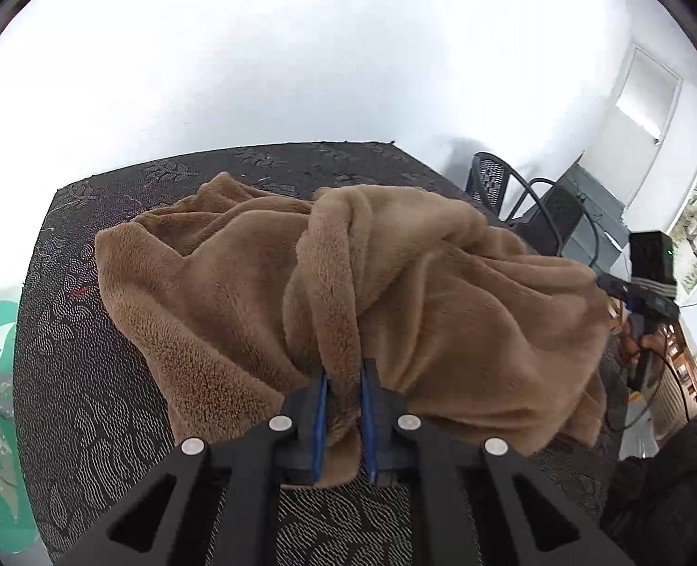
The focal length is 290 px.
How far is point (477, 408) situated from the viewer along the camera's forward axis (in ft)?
0.48

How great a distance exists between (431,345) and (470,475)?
97mm

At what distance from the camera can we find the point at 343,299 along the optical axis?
11.5cm

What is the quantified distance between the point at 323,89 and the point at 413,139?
1.100ft

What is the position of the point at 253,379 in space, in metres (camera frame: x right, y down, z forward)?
(-0.043, 0.043, 0.120)

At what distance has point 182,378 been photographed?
0.376 ft

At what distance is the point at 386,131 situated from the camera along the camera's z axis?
680 mm

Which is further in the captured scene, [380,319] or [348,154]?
[348,154]

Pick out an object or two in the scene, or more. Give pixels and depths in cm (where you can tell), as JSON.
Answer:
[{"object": "brown fleece garment", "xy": [442, 280], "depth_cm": 17.5}, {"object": "black mesh chair", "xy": [494, 182]}]

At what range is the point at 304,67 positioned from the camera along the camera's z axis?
0.45 m

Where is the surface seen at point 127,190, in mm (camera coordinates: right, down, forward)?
(-301, -131, 299)

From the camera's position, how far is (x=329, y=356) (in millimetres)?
112

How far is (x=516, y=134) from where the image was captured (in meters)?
0.99

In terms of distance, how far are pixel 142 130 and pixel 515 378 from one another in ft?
1.99

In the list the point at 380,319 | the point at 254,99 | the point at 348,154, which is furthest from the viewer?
the point at 348,154

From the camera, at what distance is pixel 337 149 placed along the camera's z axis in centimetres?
55.7

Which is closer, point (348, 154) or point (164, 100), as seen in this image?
point (164, 100)

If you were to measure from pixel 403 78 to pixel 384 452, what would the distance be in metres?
0.76
